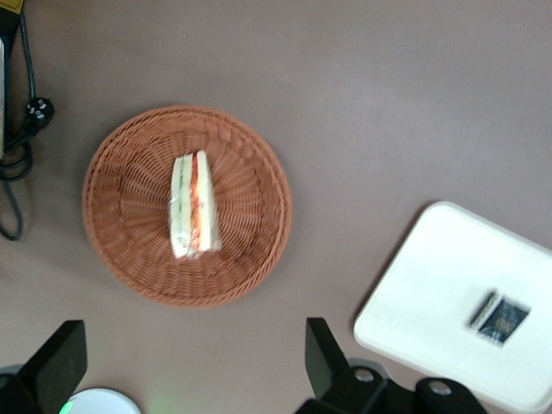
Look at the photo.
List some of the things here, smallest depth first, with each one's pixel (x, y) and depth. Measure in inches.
1. wrapped sandwich: [194, 231], 18.1 in
2. brown wicker basket: [125, 200], 22.3 in

